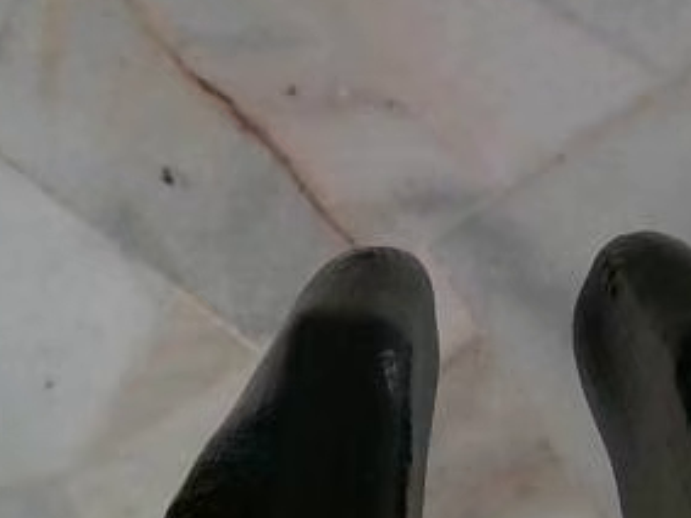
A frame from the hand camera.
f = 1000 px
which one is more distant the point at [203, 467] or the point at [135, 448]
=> The point at [135, 448] is the more distant one.
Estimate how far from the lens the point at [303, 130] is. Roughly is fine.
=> Roughly 0.75m.
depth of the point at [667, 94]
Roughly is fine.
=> Roughly 0.67m.
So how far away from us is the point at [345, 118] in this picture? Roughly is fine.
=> Depth: 0.74m.
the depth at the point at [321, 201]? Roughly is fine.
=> 0.75m, roughly.
